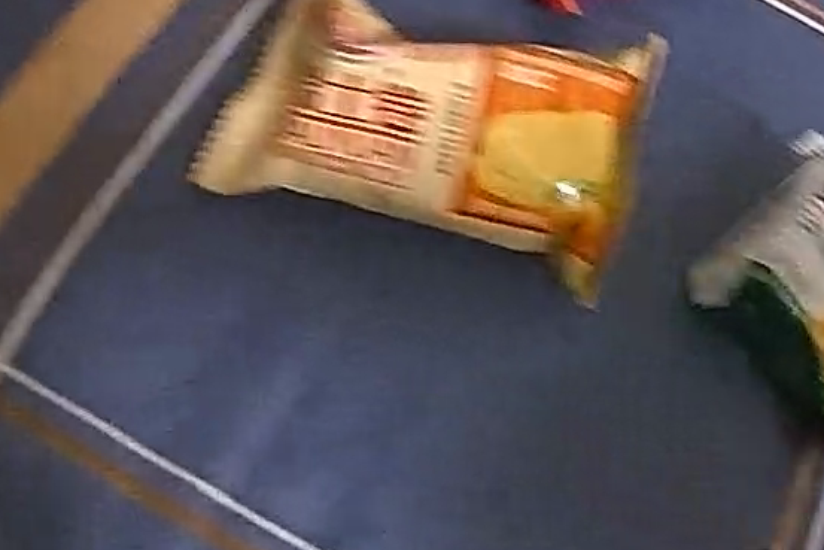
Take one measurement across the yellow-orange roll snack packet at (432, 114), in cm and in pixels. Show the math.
True size ≈ 9.5 cm
Edges: (258, 62), (634, 174)
Apparent size = √((634 - 258)² + (174 - 62)²) = 392 px
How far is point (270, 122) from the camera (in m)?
0.21
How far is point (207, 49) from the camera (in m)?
0.25
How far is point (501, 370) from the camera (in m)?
0.21
